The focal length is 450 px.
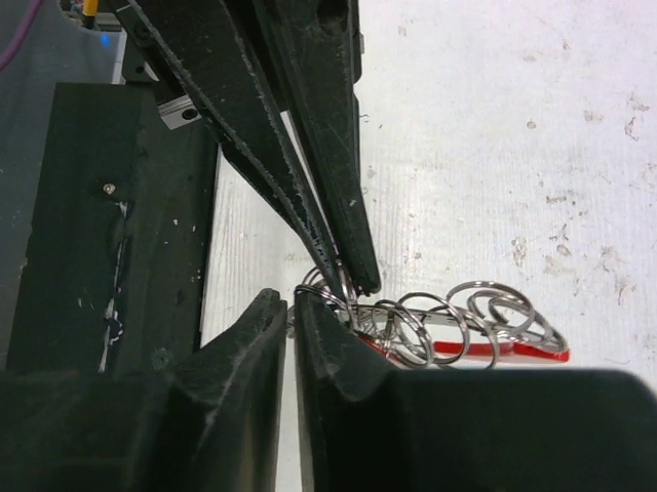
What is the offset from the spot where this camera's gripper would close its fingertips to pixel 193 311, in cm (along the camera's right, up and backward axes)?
(-8.4, -2.9, -16.6)

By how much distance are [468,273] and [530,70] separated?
0.573 feet

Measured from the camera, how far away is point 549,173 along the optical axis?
348mm

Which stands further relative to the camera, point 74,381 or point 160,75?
point 160,75

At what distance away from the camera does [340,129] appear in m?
0.12

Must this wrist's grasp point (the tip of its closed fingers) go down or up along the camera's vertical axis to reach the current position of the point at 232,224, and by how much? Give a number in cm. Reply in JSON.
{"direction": "up", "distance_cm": 3.4}

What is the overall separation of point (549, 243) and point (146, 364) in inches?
11.97

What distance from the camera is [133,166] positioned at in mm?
332

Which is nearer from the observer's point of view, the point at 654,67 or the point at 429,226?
the point at 429,226

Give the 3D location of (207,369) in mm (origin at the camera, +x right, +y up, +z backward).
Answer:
(-22, -22, -79)

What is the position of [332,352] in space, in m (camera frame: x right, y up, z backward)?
(0.001, -0.021, -0.091)

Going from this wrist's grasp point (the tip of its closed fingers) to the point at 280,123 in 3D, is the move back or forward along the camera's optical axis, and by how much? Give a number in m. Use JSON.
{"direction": "back", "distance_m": 0.034}

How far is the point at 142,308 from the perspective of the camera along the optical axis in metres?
0.31

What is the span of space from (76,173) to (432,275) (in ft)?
0.92

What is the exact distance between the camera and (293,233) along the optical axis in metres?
0.33

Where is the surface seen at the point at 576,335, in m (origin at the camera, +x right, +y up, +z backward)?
(0.174, -0.063, -0.325)

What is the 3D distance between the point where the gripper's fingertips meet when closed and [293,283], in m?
0.17

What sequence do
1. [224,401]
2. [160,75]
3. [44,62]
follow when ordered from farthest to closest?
[44,62]
[160,75]
[224,401]

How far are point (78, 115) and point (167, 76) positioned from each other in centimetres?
23.6

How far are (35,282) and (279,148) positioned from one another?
0.941 ft

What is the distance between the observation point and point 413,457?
3.6 cm

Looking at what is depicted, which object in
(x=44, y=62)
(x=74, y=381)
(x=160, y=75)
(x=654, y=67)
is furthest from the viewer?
(x=654, y=67)

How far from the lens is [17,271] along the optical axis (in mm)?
313

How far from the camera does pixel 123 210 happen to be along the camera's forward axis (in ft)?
1.06

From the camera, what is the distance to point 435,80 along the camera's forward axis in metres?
0.36

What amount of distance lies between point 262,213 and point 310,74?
22.6 cm

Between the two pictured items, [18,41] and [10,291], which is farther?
[18,41]
